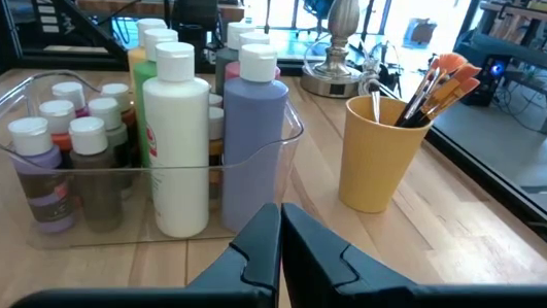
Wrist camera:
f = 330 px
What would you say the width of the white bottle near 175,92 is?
4.4cm.
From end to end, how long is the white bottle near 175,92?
16.2cm.
